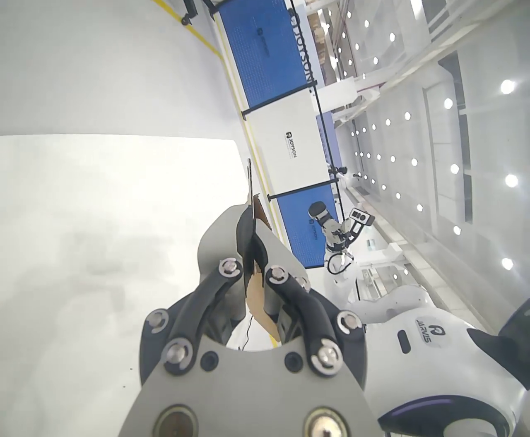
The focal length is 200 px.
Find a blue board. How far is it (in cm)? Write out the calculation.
Location: (258, 27)
Edge pixels: (233, 56), (294, 37)
Size in pixels = sqrt((294 - 233)^2 + (56 - 37)^2) = 64 px
Actual size ≈ 91.5 cm
Depth = focal length * actual size / size in pixels = 200 * 91.5 / 64 = 285.9 cm
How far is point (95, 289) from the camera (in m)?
0.26
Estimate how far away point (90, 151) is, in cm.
28.6
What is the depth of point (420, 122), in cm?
506.4
